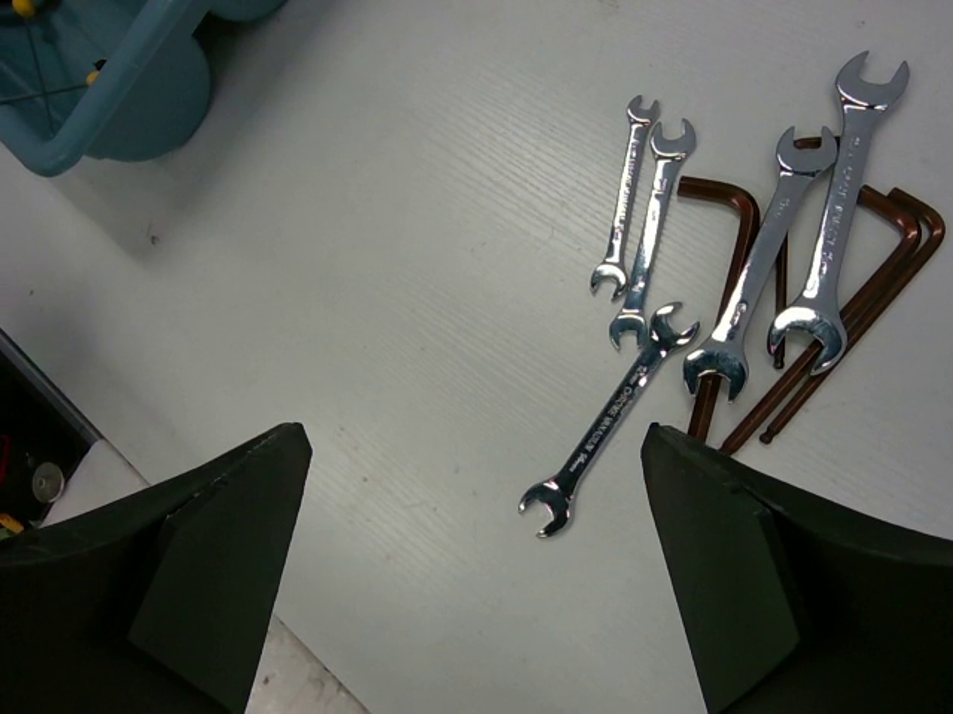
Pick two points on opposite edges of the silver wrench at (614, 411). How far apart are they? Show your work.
Real size ≈ 12.0 cm
Edges: (546, 507), (674, 330)
Size in the image = √((674 − 546)² + (507 − 330)²) = 218 px
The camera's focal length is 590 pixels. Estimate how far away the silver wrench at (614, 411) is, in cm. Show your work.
Depth = focal length × real size / size in the image = 590 × 12.0 / 218 = 32.5 cm
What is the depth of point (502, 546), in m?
0.33
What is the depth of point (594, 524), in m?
0.32
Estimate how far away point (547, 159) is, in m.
0.35
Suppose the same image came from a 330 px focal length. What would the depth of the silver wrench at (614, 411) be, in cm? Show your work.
Depth = focal length × real size / size in the image = 330 × 12.0 / 218 = 18.2 cm
